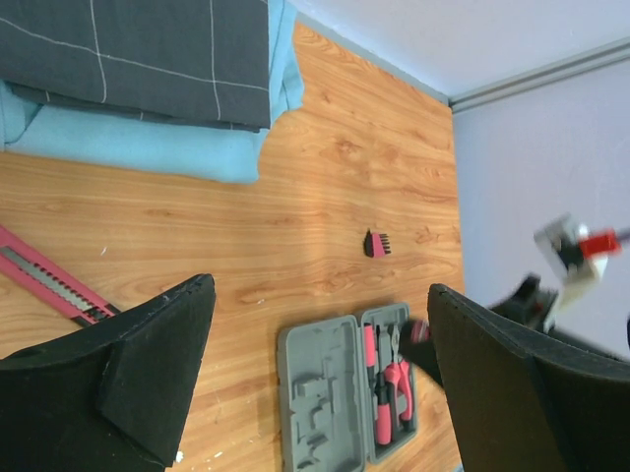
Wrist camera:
(1) The spot at pixel <498, 375> vs the spot at pixel <354, 420>: is the first one nearer the camera? True or false?
Solution: True
(2) Does the gap between the lens and the spot at pixel <399, 313> exceed 100 centimeters? True or false?
Solution: False
(3) From the camera, how far is the spot at pixel <281, 176>? Reply in plain English.
Solution: That's 45.3 centimeters.
(4) Measure the spot at pixel <498, 375> to the spot at pixel <354, 420>, straight line. Reply in plain English.
Solution: Around 45.2 centimeters, point to point.
(5) I want to know how far the spot at pixel <369, 303> is from the camera. Reply in plain English.
Solution: Around 55.7 centimeters.
